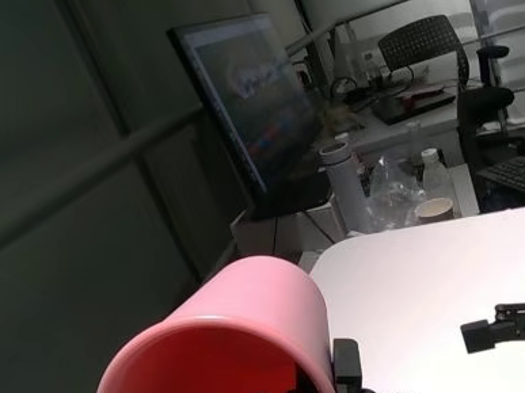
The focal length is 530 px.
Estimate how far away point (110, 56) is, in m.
1.347
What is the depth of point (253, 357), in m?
0.205
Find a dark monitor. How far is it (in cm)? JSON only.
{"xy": [238, 64], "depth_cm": 117.8}
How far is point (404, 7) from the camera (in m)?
3.019
